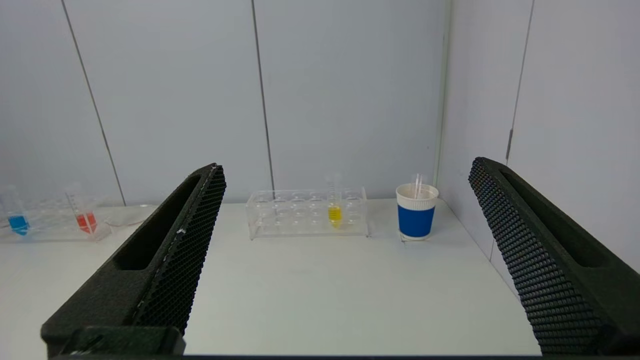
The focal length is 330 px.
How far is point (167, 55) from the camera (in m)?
0.70
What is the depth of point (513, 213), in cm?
9.6
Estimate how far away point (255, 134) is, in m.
0.77
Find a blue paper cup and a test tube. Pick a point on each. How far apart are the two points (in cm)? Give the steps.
Blue paper cup: pixel (416, 209), depth: about 58.1 cm
Test tube: pixel (10, 199), depth: about 66.0 cm
Offset in the image plane: about 80.6 cm
Depth offset = 66.0 - 58.1 = 7.9 cm
Straight-line distance = sqrt(offset in the image plane^2 + depth offset^2) = sqrt(80.6^2 + 7.9^2) = 81.0 cm
